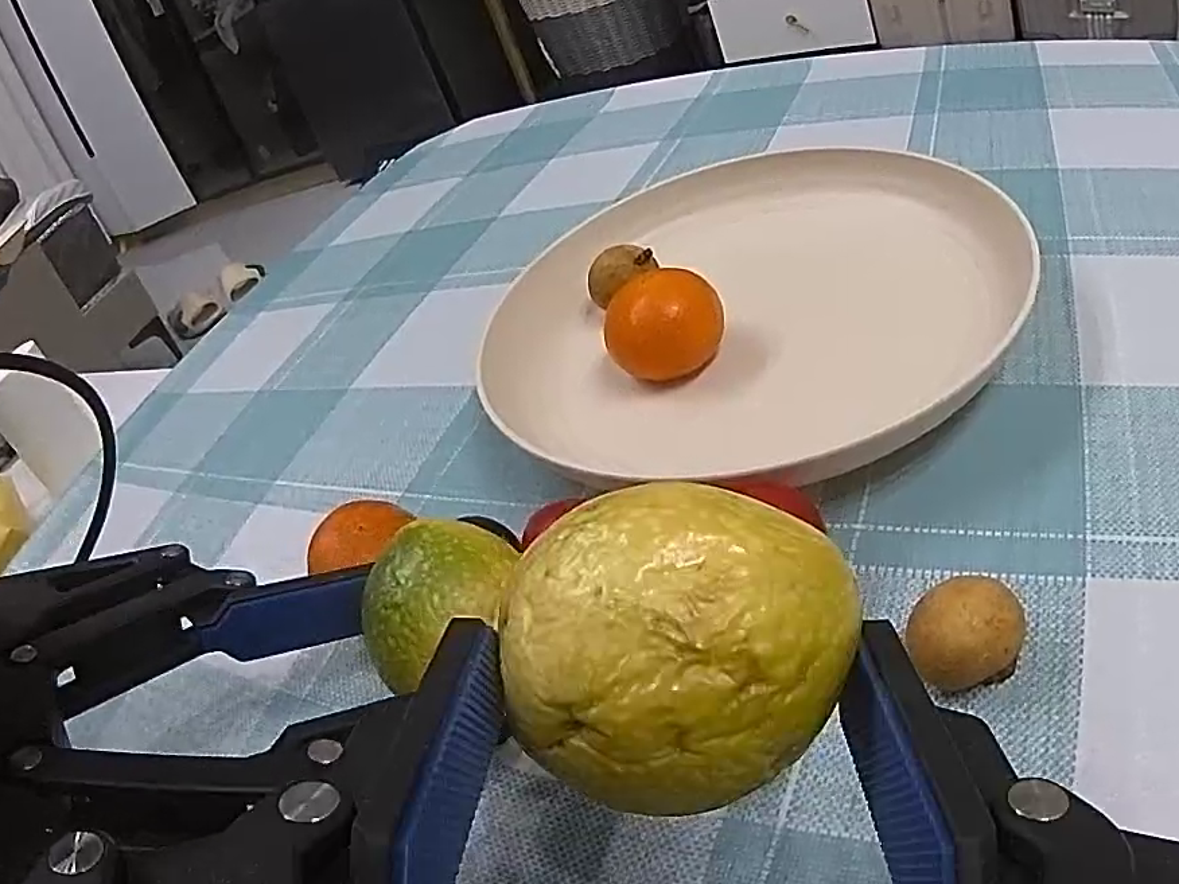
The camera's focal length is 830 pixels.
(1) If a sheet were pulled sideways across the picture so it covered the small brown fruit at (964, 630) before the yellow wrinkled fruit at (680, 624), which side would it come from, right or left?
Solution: right
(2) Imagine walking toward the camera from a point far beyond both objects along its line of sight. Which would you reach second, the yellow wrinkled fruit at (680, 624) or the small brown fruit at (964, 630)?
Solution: the yellow wrinkled fruit
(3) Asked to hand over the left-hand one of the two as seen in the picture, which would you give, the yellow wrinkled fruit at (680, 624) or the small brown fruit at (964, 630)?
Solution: the yellow wrinkled fruit
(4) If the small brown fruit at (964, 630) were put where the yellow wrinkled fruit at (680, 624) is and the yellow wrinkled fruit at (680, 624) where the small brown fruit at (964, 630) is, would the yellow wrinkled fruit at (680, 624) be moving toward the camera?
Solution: no
